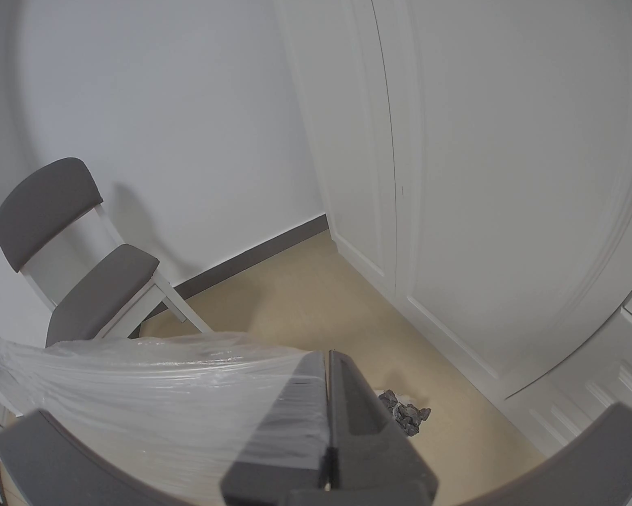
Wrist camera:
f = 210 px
Question: How far is the spot at pixel (275, 63) from me, looking through this camera?
Answer: Close to 61.1 cm.

Question: depth check: the spot at pixel (303, 164) beyond the spot at pixel (434, 400)?
Answer: yep

Question: The spot at pixel (185, 157) is it farther from camera than the spot at pixel (401, 193)?
Answer: yep

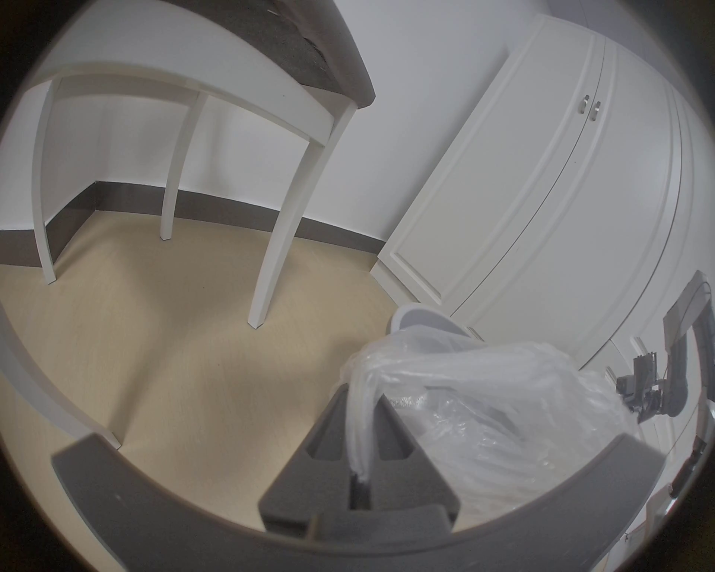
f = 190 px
Question: How far is the spot at pixel (300, 277) from me, looking through this camera?
Answer: Close to 58.6 cm.

Question: depth check: the spot at pixel (469, 146) beyond the spot at pixel (286, 203)?
Answer: yep

Question: The spot at pixel (223, 371) is it farther from camera than the spot at pixel (237, 182)?
Answer: nope

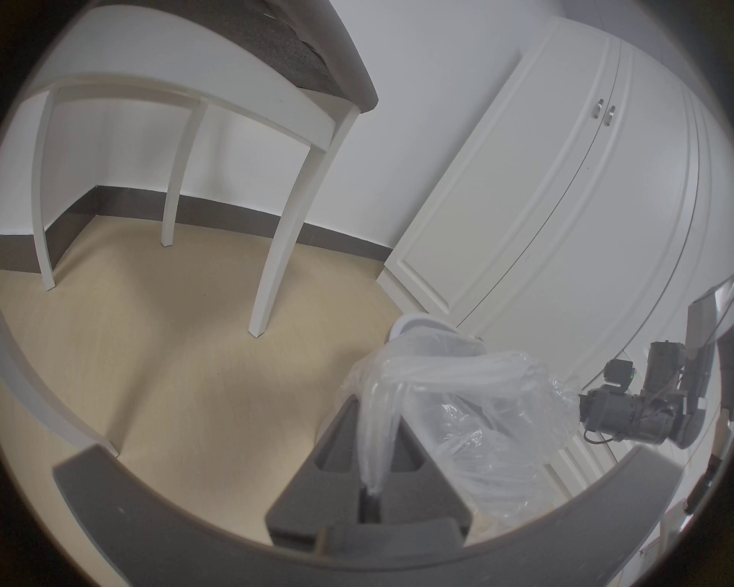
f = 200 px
Question: How far is the spot at pixel (371, 272) from me, looking through this camera?
Answer: Close to 94.8 cm.

Question: depth check: the spot at pixel (501, 296) beyond the spot at pixel (323, 137)?
Answer: yep

Question: The spot at pixel (530, 242) is it farther from camera than the spot at pixel (493, 229)?
Answer: nope

